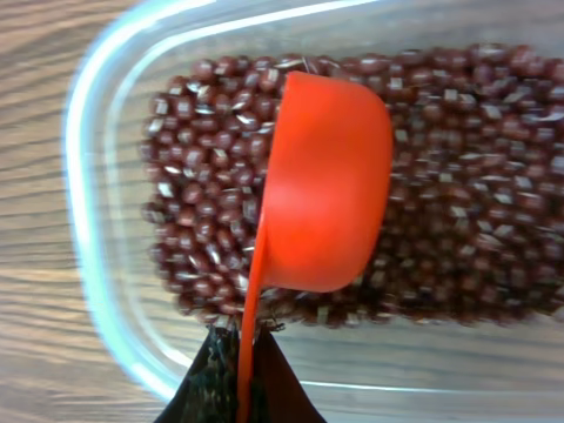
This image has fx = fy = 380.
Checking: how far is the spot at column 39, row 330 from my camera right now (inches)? ~7.9 inches
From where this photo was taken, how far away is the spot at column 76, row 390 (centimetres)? ~20.4 centimetres
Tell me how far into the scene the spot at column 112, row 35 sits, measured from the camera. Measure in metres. ~0.167 metres
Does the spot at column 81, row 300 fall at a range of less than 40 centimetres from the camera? Yes
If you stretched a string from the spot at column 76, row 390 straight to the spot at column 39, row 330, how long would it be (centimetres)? ~4.0 centimetres
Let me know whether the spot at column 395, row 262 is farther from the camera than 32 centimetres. No
